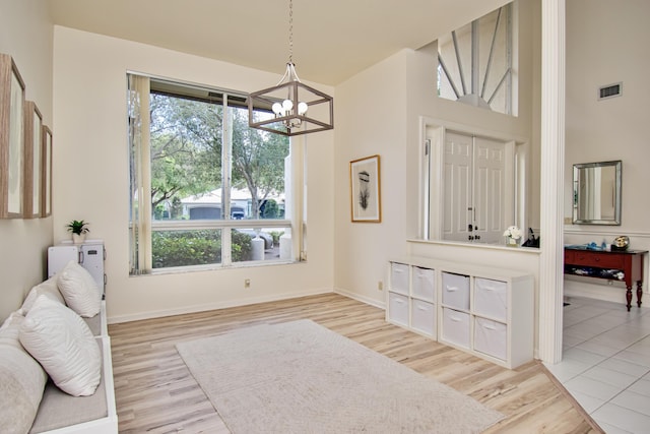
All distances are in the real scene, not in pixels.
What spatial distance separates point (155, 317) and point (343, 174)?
10.8ft

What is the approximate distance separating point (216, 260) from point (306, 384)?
108 inches

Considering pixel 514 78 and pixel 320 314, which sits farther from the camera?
pixel 514 78

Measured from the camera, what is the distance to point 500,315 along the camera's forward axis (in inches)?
120

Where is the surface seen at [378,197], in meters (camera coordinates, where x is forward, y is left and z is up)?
(4.88, -0.73, 0.27)

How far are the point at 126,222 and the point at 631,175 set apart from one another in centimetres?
672

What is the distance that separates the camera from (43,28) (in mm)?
3258

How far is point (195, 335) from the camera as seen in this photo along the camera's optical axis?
374 centimetres

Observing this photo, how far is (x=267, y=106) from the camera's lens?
208 inches

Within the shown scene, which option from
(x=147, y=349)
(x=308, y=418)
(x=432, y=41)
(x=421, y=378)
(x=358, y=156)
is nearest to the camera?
(x=308, y=418)

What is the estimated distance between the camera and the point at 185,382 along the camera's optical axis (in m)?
2.71

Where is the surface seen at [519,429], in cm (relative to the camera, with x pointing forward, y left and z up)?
(210, -115, -126)

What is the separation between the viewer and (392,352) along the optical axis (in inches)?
130

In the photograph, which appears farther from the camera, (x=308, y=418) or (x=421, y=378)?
(x=421, y=378)

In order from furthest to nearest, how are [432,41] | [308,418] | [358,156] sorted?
[358,156], [432,41], [308,418]

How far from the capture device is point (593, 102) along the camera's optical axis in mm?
5391

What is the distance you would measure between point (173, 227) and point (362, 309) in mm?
2708

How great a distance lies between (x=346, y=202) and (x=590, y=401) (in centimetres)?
376

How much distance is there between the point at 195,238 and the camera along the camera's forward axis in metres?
4.77

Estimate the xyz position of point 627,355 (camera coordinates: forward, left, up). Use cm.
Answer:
(321, -273, -125)

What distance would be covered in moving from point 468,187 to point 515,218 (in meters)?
1.31

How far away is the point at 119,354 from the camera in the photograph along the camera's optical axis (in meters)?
3.23
